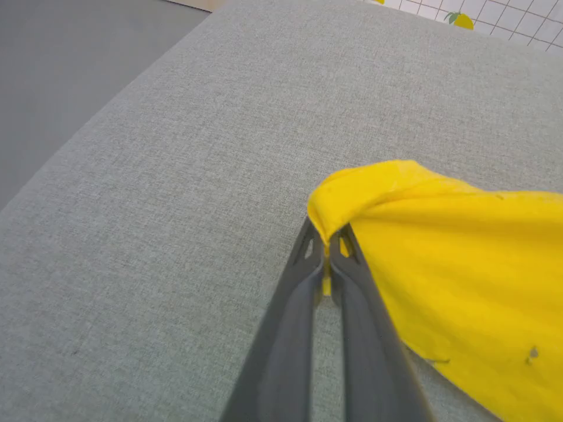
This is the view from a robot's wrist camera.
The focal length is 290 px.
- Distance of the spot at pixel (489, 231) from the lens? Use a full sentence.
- From the lens, the spot at pixel (489, 231) is about 5.3 inches away.
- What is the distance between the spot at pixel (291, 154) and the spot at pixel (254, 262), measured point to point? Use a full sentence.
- A string stretched from the spot at pixel (291, 154) to the spot at pixel (254, 262) would measure 3.0 inches.
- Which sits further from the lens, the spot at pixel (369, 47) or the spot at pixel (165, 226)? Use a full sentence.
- Of the spot at pixel (165, 226) and the spot at pixel (369, 47), the one farther from the camera is the spot at pixel (369, 47).
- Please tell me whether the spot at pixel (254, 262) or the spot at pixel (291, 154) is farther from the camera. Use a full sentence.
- In this photo, of the spot at pixel (254, 262) and the spot at pixel (291, 154), the more distant one is the spot at pixel (291, 154).
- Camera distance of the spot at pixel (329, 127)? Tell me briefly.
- The depth of the spot at pixel (329, 127) is 8.0 inches.
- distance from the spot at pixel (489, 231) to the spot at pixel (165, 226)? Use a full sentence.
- The estimated distance from the spot at pixel (165, 226) to the spot at pixel (489, 231) is 6.9 inches.
